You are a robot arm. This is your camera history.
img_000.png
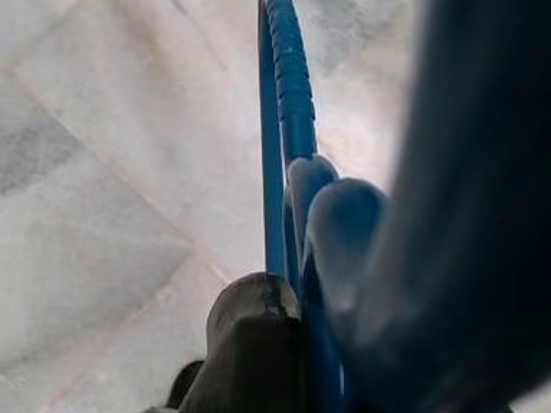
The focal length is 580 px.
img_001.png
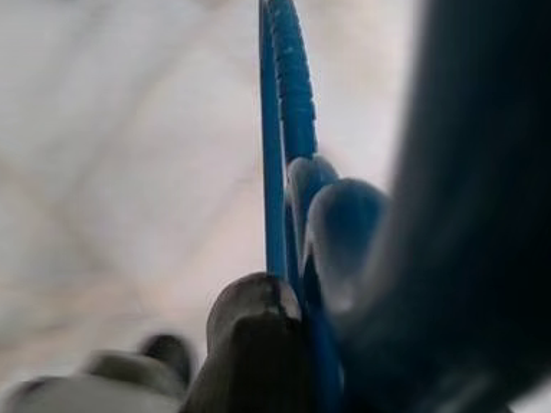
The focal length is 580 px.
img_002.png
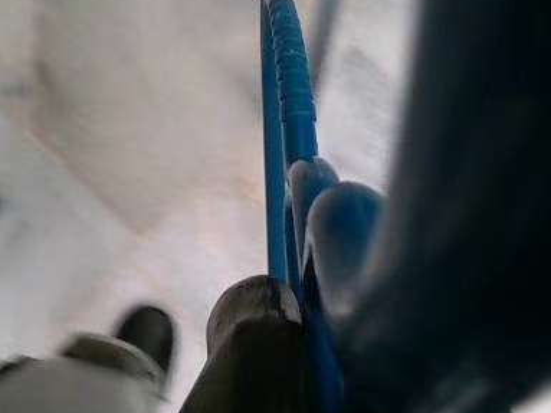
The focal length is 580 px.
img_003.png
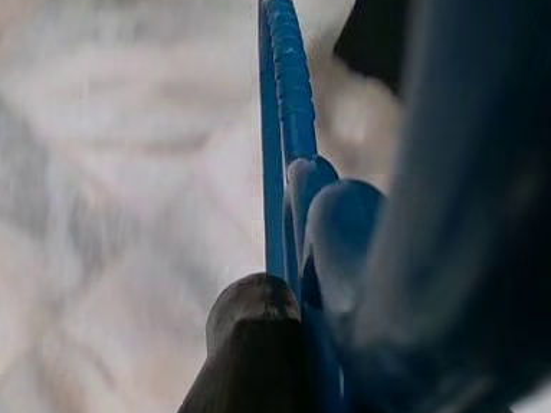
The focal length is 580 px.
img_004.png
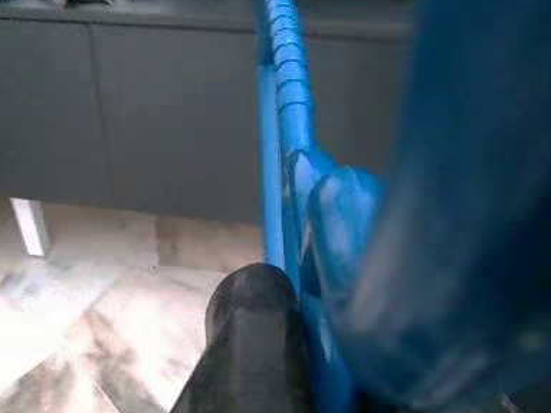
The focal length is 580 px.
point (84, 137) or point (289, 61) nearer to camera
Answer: Point (289, 61)
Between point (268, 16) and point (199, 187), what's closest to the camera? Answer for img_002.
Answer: Point (268, 16)
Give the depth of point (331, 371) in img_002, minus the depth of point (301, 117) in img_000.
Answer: -4.9 centimetres
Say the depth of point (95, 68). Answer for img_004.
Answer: About 86.2 centimetres
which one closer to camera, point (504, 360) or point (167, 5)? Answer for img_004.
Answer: Point (504, 360)
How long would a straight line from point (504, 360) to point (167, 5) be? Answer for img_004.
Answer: About 86.2 centimetres
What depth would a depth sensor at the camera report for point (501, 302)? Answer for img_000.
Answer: About 8.7 centimetres
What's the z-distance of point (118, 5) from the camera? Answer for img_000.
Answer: About 70.8 centimetres
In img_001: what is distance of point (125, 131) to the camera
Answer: About 66.5 centimetres
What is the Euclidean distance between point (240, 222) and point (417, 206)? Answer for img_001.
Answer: About 57.4 centimetres
